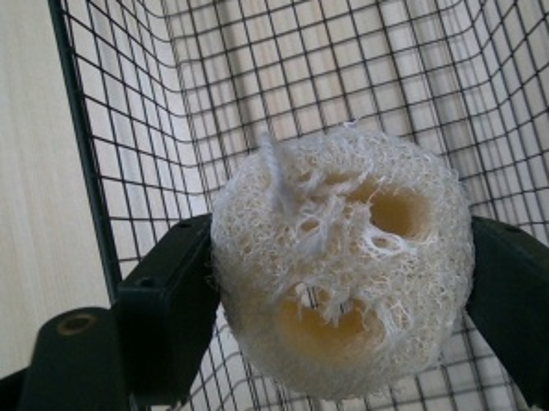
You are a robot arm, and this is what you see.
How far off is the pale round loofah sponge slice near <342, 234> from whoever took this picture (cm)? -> Looks like 7.2 cm.
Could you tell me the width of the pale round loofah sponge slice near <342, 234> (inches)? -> I'd put it at 1.9 in.
